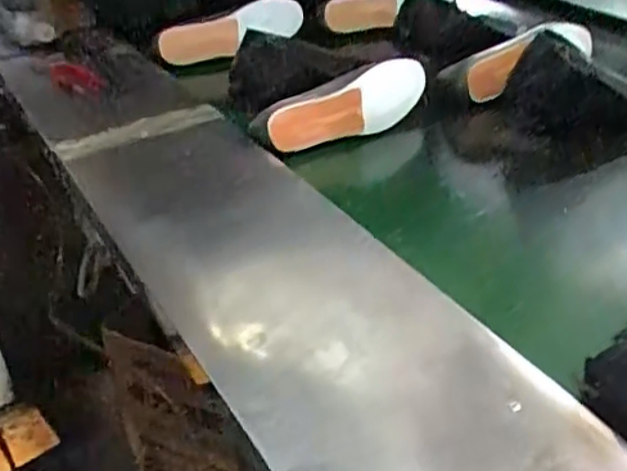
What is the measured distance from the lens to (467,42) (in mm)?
1454

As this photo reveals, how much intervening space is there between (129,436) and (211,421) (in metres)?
0.15

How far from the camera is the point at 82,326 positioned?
1.36 metres

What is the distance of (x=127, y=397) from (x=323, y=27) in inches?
30.29

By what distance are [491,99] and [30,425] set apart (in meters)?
0.98

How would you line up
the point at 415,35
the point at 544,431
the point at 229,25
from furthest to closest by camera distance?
1. the point at 415,35
2. the point at 229,25
3. the point at 544,431

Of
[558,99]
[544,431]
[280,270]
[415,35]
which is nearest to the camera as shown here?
[544,431]

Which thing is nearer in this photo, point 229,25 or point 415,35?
point 229,25

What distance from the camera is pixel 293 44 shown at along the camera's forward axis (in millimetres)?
1389

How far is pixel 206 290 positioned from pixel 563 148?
28.73 inches

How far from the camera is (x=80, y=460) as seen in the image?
1328 mm

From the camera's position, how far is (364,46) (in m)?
1.53

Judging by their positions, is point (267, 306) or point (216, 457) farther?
point (267, 306)

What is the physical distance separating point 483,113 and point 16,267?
2.892ft

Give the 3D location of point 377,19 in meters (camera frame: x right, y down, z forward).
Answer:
(0.126, -0.427, 1.441)

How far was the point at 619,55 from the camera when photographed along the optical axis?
3.957 ft

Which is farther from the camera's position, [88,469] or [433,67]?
[433,67]

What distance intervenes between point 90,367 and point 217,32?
64.7 cm

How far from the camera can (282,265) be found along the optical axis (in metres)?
1.41

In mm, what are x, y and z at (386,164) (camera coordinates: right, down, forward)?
(108, -105, 1085)

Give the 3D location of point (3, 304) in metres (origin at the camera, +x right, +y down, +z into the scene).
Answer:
(-0.582, 0.130, 1.396)

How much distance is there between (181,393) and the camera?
129.6 centimetres

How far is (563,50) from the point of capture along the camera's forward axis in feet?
3.38
